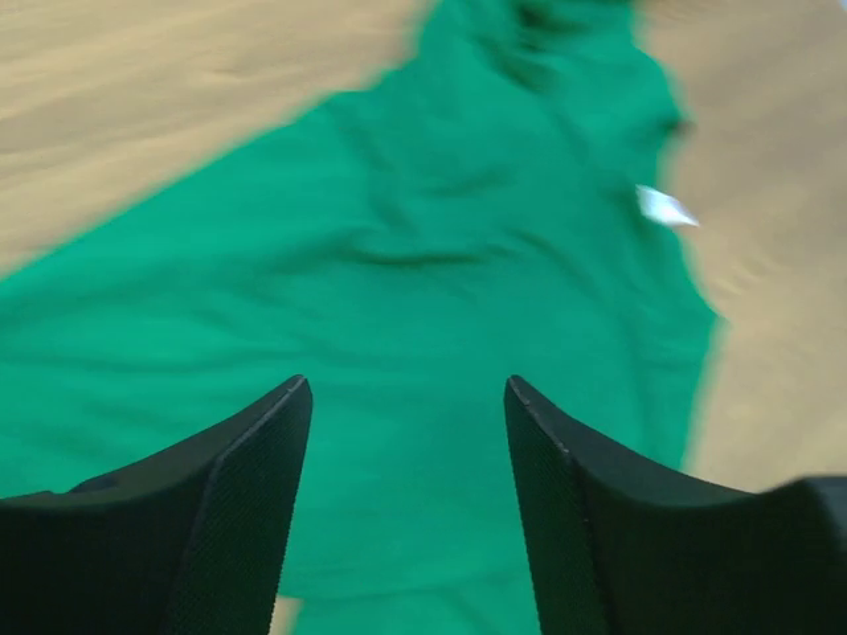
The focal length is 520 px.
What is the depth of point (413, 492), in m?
0.286
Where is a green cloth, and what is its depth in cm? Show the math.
Pixel: (425, 241)
Endpoints: (248, 142), (520, 570)
Apparent size = sqrt((520 - 248)**2 + (570 - 142)**2) = 507 px
Real size ~ 29.6 cm
Distance = focal length * real size / apparent size = 520 * 29.6 / 507 = 30.4 cm
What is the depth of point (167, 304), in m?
0.283
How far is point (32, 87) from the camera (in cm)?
29.9
